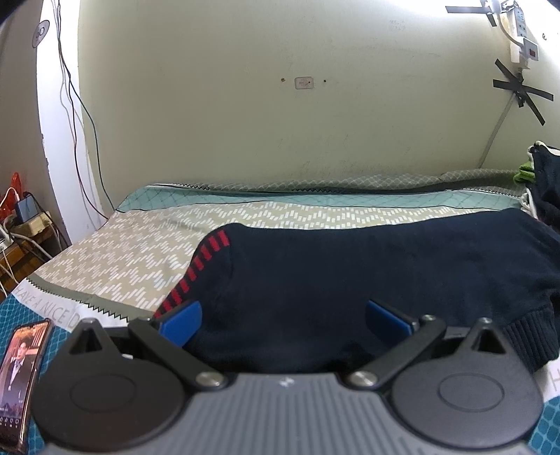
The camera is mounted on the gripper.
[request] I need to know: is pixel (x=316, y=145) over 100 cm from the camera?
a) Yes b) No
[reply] b)
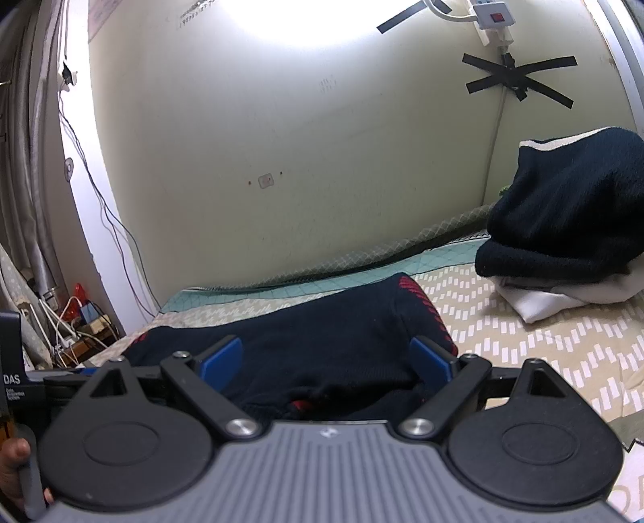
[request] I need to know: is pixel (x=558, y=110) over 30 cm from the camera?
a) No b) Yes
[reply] b)
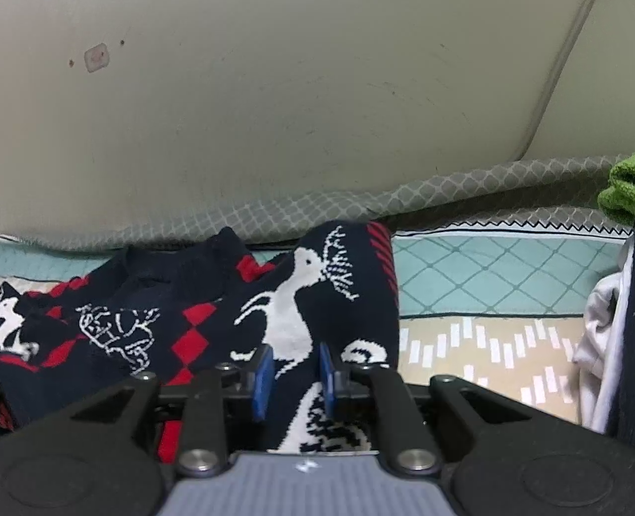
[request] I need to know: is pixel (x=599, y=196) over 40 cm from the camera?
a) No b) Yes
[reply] a)
